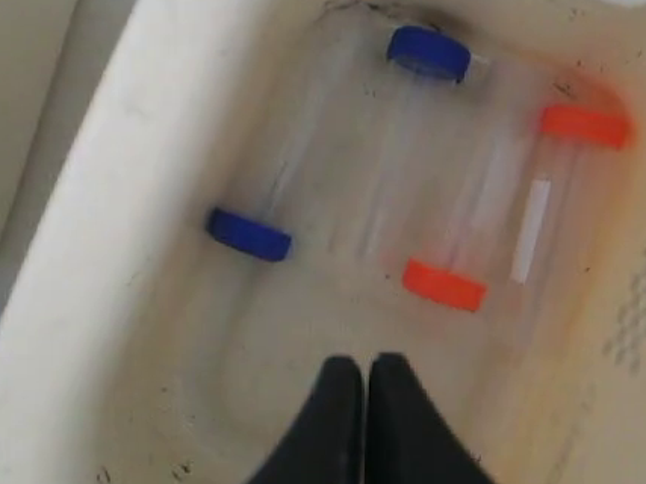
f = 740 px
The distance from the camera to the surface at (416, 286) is 29.9 centimeters.
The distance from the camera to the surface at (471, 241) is 32.0 centimeters.
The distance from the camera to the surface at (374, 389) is 10.4 centimeters.
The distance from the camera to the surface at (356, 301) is 32.7 centimeters.
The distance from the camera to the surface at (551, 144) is 31.3 centimeters.
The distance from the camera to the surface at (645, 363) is 24.1 centimeters.
